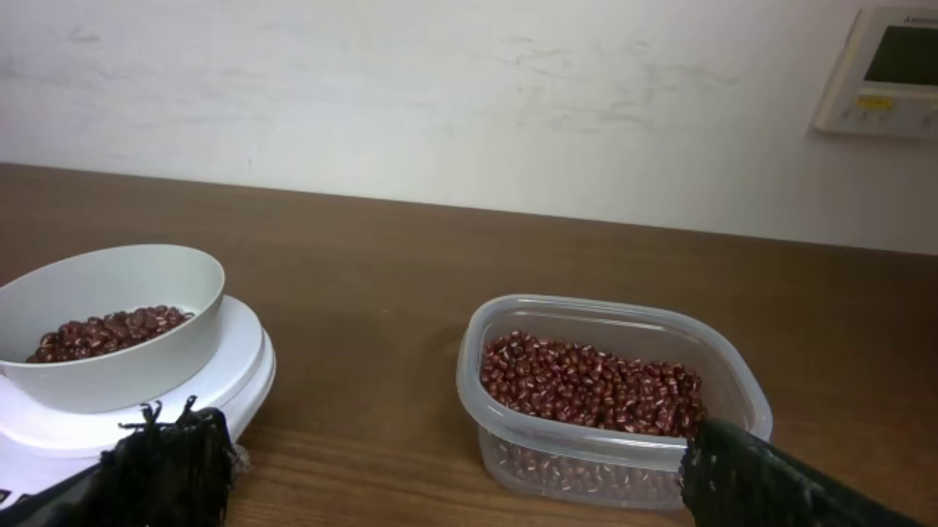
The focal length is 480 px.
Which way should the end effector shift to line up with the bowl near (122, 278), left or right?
It's left for the bowl near (122, 278).
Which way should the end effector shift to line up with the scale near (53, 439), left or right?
It's left for the scale near (53, 439).
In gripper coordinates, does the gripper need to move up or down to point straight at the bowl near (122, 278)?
Shift down.
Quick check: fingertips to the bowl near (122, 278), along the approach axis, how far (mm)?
Looks like 208 mm.
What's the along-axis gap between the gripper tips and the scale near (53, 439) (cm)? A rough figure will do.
About 11 cm.
